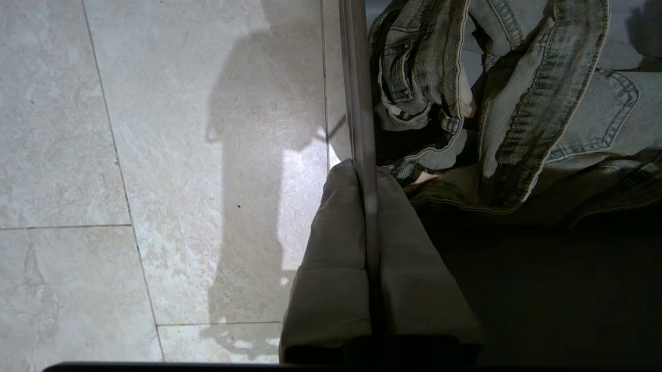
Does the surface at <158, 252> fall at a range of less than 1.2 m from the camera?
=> yes
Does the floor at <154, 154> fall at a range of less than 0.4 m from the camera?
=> no
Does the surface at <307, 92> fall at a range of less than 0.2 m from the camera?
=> no
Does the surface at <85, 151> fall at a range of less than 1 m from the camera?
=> yes
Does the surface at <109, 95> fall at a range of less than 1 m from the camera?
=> yes
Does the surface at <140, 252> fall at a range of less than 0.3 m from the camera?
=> no
